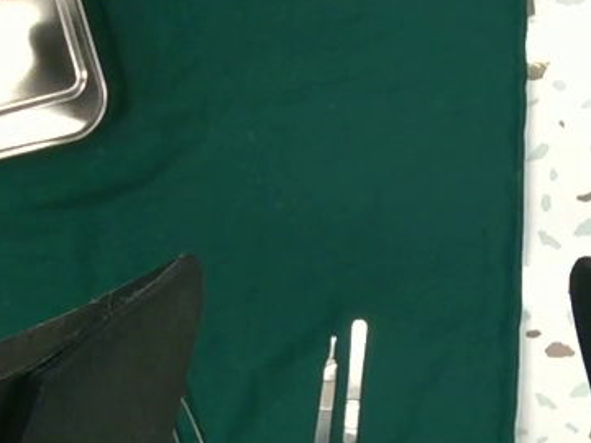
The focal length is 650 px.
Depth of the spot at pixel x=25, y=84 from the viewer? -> 18.8 inches.
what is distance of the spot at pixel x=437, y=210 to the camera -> 17.3 inches.
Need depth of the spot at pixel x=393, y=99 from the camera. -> 17.0 inches.
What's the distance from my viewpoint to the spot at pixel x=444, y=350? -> 18.0 inches.
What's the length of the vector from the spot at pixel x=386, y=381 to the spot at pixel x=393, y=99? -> 8.0 inches.
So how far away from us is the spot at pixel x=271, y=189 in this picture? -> 18.1 inches.
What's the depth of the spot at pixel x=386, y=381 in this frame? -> 18.4 inches.
